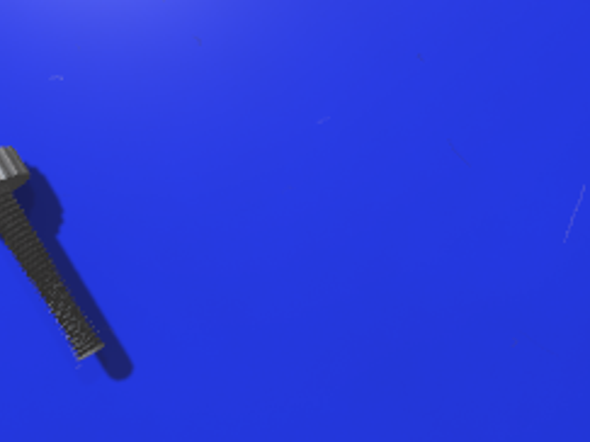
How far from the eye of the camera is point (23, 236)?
0.141 m

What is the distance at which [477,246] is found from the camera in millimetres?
152

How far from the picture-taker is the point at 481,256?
0.152 m

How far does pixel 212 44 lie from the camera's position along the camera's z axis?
0.150 metres

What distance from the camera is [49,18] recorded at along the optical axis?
0.491 feet
